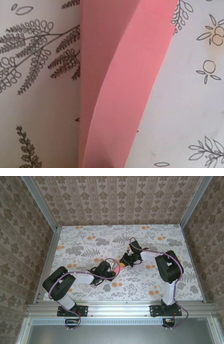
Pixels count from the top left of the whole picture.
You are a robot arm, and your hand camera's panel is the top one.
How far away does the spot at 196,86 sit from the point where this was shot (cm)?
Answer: About 11.9 cm.
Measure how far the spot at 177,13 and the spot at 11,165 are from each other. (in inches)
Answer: About 3.3 in.
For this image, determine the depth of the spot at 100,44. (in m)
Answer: About 0.089 m.
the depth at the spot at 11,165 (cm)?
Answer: About 9.2 cm.
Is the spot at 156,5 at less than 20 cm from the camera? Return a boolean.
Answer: True
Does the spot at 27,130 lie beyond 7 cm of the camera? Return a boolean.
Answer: True
